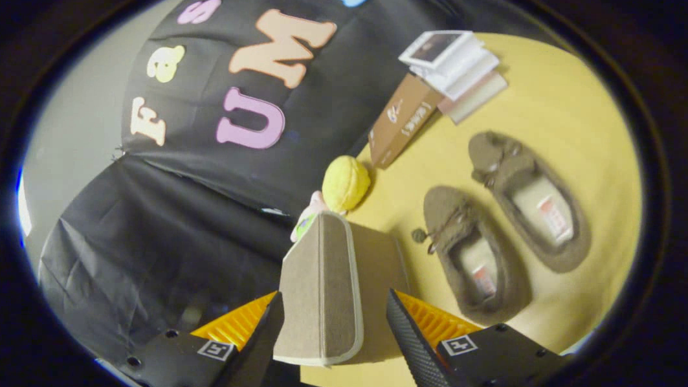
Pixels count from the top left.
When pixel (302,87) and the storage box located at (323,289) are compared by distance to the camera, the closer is the storage box located at (323,289).
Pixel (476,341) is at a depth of 5.3 centimetres.
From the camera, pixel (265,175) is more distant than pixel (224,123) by 20.4 centimetres.
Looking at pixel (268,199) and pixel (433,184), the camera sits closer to pixel (433,184).
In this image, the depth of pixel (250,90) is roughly 75.4 centimetres.
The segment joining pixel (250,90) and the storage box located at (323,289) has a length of 91.8 centimetres.
